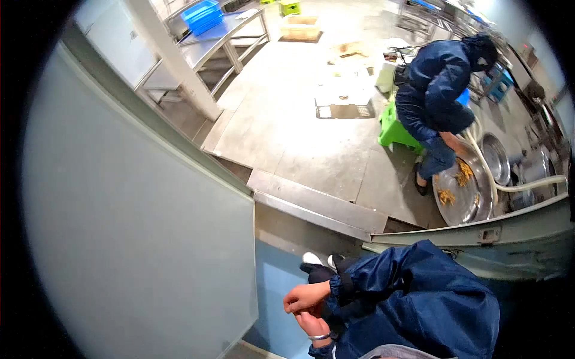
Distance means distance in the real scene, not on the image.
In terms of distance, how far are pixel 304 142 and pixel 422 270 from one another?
3.836ft

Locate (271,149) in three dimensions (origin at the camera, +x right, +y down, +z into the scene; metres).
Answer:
(-0.214, -0.219, 1.313)

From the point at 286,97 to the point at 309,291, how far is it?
1.415 m

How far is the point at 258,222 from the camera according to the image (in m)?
1.295

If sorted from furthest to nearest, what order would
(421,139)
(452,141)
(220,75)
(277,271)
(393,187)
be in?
(220,75) > (277,271) > (393,187) > (421,139) > (452,141)

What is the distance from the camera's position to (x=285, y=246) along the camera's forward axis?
127.4cm

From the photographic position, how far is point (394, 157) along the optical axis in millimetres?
1205

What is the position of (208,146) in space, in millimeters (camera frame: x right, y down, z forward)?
(-767, -275, 1366)

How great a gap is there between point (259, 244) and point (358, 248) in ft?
2.424

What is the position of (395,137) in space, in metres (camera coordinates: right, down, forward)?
(0.647, -0.285, 1.118)

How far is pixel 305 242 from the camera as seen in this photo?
126.3 cm

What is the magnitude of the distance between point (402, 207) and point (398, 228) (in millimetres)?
145

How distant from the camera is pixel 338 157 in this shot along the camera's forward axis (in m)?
1.252

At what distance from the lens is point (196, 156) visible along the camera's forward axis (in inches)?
25.84

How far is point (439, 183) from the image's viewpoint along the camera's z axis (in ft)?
3.540

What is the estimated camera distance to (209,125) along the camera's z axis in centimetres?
157.0

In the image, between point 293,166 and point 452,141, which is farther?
point 293,166

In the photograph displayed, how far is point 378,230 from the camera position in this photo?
3.518 ft

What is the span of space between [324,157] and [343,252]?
2.259ft

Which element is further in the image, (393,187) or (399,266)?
(393,187)

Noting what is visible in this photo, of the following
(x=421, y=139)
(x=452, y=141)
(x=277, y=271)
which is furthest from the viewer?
(x=277, y=271)

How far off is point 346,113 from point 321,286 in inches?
50.86

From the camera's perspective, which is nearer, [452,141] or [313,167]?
[452,141]
